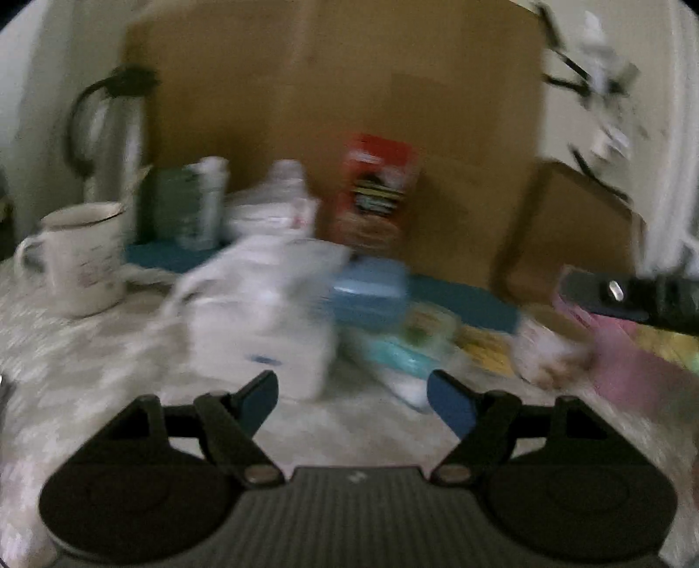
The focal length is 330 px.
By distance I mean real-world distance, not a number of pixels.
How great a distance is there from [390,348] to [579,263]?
50.4 centimetres

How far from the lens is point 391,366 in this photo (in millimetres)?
191

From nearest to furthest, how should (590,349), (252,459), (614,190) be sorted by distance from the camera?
(252,459)
(590,349)
(614,190)

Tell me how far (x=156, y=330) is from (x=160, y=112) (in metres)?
0.40

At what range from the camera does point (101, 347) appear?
173mm

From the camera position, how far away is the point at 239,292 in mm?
171

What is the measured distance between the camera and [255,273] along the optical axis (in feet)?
0.58

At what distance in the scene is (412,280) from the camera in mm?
453

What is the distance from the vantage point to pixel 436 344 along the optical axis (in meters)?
0.20

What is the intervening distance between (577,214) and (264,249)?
535 millimetres

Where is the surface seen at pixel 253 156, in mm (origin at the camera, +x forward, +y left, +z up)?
(436, 153, 210)

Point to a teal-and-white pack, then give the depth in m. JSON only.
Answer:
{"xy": [400, 356], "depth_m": 0.189}

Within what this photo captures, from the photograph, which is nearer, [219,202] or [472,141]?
[219,202]

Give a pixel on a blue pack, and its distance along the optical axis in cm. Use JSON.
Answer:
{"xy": [369, 291], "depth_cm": 20.2}

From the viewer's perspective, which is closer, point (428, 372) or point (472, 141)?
point (428, 372)

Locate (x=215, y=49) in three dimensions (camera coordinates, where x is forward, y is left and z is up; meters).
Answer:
(0.354, 0.215, 0.378)

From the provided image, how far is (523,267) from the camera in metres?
0.51

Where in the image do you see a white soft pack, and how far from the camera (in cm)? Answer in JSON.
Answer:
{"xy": [262, 323], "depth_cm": 17.0}

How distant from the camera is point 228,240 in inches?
16.36

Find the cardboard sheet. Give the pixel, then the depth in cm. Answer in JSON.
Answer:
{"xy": [332, 88], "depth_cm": 40.1}

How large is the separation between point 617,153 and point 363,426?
2.013 ft
